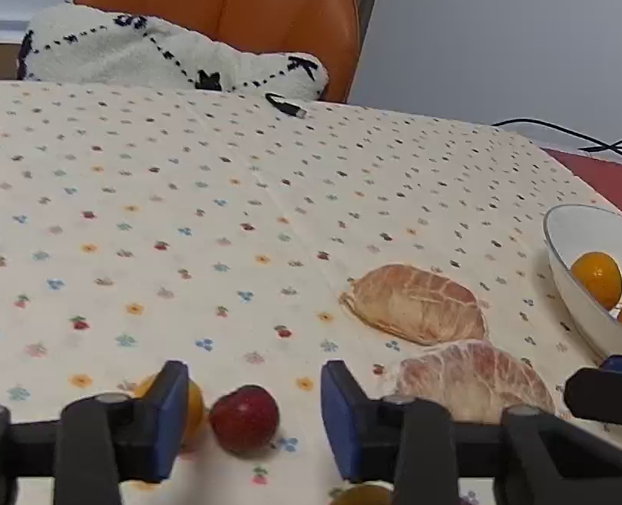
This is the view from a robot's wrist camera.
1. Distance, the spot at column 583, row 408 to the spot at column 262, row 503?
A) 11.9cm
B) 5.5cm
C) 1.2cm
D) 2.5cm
A
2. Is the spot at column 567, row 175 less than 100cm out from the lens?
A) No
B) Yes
B
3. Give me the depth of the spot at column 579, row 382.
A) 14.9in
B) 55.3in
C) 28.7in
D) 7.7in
D
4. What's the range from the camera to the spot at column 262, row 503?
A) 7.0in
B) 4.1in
A
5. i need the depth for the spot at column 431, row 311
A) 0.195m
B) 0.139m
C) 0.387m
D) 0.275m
D
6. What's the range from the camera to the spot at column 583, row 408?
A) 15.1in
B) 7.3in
B
